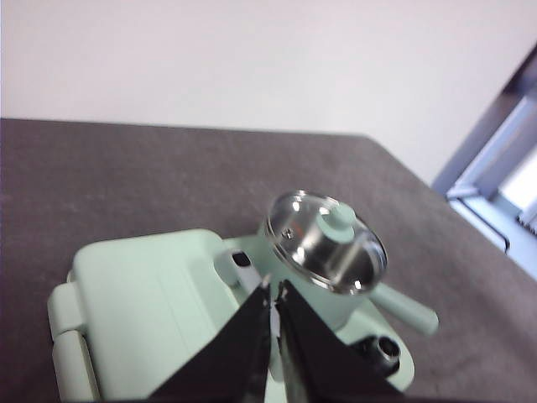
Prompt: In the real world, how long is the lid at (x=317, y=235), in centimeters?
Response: 15.1

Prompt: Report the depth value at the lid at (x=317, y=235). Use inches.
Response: 17.5

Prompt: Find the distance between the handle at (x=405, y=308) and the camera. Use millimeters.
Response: 457

